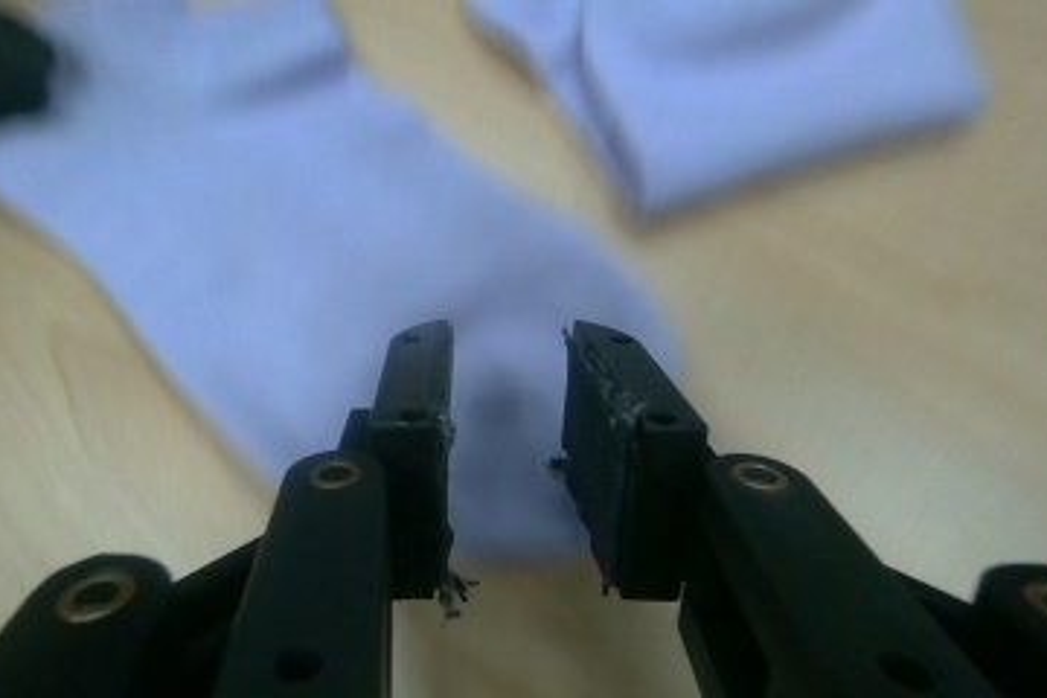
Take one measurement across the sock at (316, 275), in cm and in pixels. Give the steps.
Actual size ≈ 8.4 cm
Edge pixels: (200, 410), (437, 138)
Size in pixels = √((437 − 200)² + (410 − 138)²) = 361 px
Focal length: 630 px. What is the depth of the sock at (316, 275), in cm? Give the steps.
Depth = focal length × actual size ÷ size in pixels = 630 × 8.4 ÷ 361 = 14.7 cm
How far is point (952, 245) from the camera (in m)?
0.140
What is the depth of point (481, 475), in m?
0.111
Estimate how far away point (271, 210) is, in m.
0.147
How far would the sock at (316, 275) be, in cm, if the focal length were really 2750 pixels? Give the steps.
Depth = focal length × actual size ÷ size in pixels = 2750 × 8.4 ÷ 361 = 64.0 cm
